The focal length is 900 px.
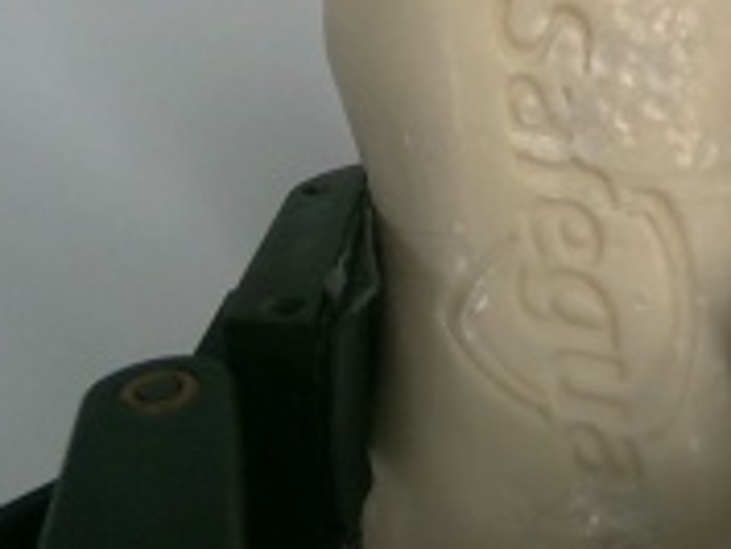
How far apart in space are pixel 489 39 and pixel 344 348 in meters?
0.031

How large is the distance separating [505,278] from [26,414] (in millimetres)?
133

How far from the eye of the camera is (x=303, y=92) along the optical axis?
18.8cm

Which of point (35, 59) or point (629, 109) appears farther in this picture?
point (35, 59)

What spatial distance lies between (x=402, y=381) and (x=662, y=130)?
0.034 m

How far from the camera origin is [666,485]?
80 millimetres

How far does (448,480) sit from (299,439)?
0.051 feet

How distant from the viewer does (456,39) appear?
0.263 ft

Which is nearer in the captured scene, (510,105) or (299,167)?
(510,105)

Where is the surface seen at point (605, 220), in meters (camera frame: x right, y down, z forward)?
(0.022, -0.005, 0.079)

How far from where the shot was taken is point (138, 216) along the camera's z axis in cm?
18.7

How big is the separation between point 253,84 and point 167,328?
52 millimetres

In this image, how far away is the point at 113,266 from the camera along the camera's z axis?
7.37 inches

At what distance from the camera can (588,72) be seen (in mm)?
79

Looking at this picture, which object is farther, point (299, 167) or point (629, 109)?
point (299, 167)

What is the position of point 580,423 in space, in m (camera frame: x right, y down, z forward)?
(0.019, 0.013, 0.080)

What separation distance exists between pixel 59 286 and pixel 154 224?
2.2 cm

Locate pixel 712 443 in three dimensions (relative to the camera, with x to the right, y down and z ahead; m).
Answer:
(0.032, 0.016, 0.080)

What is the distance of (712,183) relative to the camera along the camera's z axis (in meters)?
0.080

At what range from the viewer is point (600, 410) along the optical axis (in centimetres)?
8.0

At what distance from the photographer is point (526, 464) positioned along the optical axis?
0.265 feet
